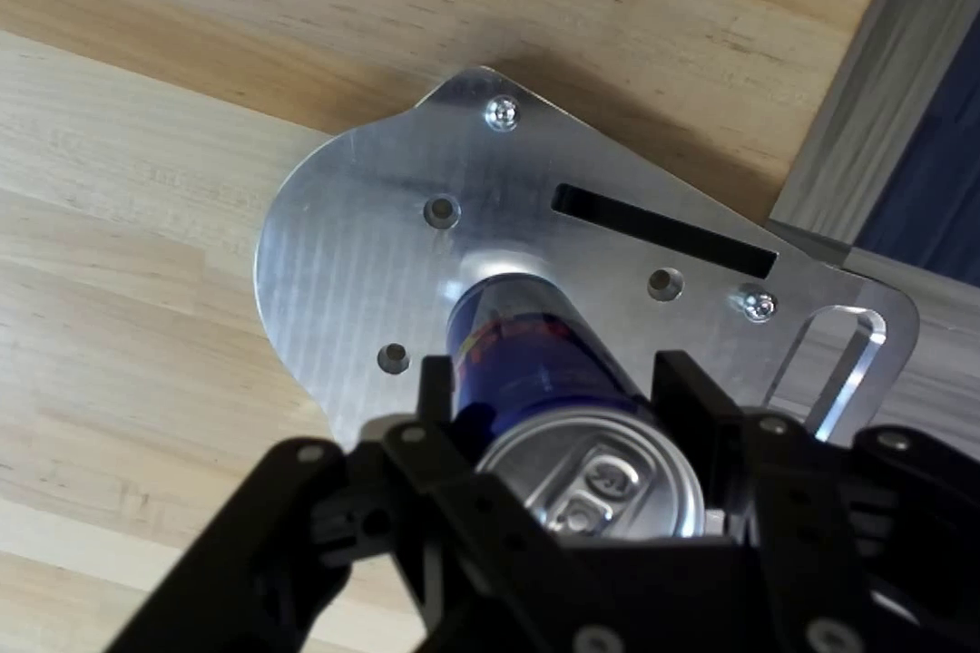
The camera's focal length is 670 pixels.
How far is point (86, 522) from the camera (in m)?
0.358
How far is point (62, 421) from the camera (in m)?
0.340
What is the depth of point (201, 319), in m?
0.320
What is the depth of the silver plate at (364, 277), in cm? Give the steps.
Physical span ≈ 23.8 cm
Edge pixels: (256, 259), (805, 254)
Span in pixels = √((805 - 256)² + (259 - 254)²) = 549 px
Depth = focal length × physical span / span in pixels = 670 × 23.8 / 549 = 29.0 cm
